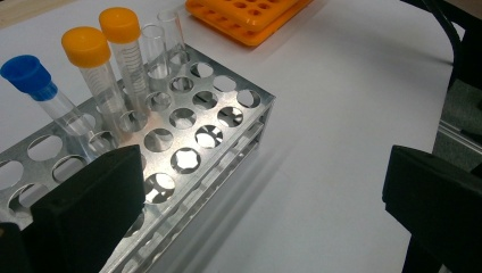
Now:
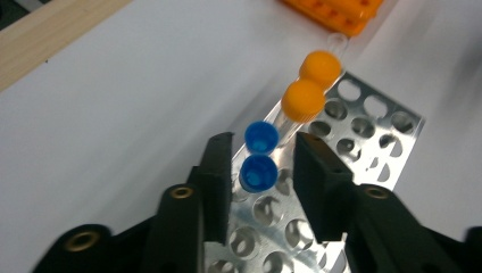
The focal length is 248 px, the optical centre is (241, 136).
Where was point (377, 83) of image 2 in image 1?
[276, 86]
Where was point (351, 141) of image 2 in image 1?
[189, 110]
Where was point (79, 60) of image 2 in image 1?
out of view
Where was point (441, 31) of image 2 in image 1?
[344, 47]
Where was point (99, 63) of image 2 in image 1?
out of view
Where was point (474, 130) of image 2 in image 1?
[368, 129]
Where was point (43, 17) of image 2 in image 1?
out of view
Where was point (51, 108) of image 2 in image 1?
out of view
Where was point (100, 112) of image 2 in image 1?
out of view
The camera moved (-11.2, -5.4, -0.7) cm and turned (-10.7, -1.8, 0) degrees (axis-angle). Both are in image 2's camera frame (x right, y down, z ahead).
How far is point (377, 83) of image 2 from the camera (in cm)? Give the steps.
In image 1: (276, 86)
Lens distortion: small
Without the rotation = (276, 86) rotated by (10.7, 1.8, 0) degrees = (286, 35)
Parallax in x = 286 − 377 = -91 px
Pixels from centre = 286 − 241 = 45 px
Depth = (focal length × move right − pixels from centre × move ahead) / parallax = (248 × (-11.2) − 45 × (-0.7)) / (-91) = (-2777.6 − (-31.5)) / (-91) = -2746.1 / (-91) = 30.2 cm
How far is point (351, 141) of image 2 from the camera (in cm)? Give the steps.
In image 1: (189, 110)
Lens distortion: small
Without the rotation = (189, 110) rotated by (10.7, 1.8, 0) degrees = (195, 62)
Parallax in x = 195 − 351 = -156 px
Pixels from centre = 195 − 241 = -46 px
Depth = (focal length × move right − pixels from centre × move ahead) / parallax = (248 × (-11.2) − (-46) × (-0.7)) / (-156) = (-2777.6 − 32.2) / (-156) = -2809.8 / (-156) = 18.0 cm
